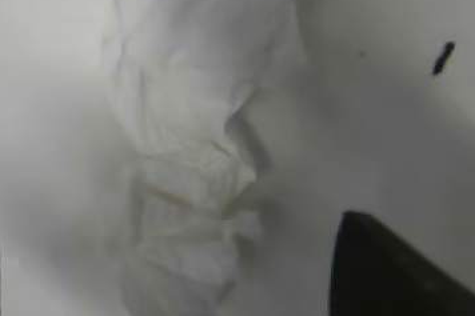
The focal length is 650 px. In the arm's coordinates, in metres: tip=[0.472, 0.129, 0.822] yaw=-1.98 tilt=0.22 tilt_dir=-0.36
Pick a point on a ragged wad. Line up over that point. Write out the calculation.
Ragged wad: at (200, 123)
Where the gripper would land: (158, 172)
Offset right in the picture: about 0.011 m
Offset up in the picture: about 0.014 m
Picture right, in the arm's axes = (cos(yaw), sin(yaw)) = (cos(-1.98), sin(-1.98)) = (-0.398, -0.917)
Picture up, in the arm's axes = (-sin(yaw), cos(yaw)) = (0.917, -0.398)
Move = offset right * picture right + offset up * picture up = 0.011 * (-0.398, -0.917) + 0.014 * (0.917, -0.398) = (0.008, -0.016) m
New position = tip + move = (0.472, 0.129) + (0.008, -0.016) = (0.480, 0.113) m
Distance to move = sqrt(0.008^2 + (-0.016)^2) = 0.018 m
Lined up before moving (within 0.02 m)? 0.018 < 0.02, so yes
